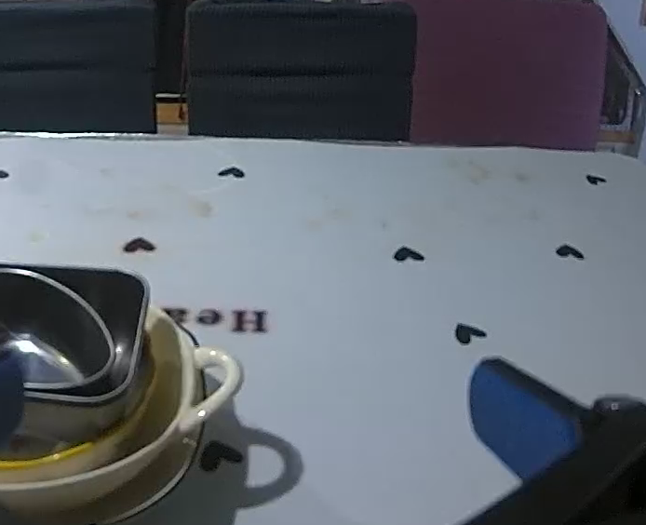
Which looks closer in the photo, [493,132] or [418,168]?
[418,168]

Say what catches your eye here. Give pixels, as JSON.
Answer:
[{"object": "handle", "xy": [221, 371]}]

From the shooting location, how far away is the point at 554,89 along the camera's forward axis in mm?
2056

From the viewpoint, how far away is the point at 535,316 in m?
0.547

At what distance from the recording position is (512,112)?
6.794 feet

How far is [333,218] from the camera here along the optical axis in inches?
26.03

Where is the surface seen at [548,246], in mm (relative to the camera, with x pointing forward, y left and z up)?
(646, -220, 13)

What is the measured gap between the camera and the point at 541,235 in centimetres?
65.8

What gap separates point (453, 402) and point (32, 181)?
490 millimetres

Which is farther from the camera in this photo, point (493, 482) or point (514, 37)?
point (514, 37)

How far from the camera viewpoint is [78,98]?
1092mm

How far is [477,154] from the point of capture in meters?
0.823

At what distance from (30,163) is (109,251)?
0.215 metres

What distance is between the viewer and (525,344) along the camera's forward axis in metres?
0.513

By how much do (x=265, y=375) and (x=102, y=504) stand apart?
0.557 ft

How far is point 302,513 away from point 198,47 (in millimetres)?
864

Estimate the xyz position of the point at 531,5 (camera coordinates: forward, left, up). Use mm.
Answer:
(1944, -654, 771)

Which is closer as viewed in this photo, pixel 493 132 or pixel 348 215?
pixel 348 215
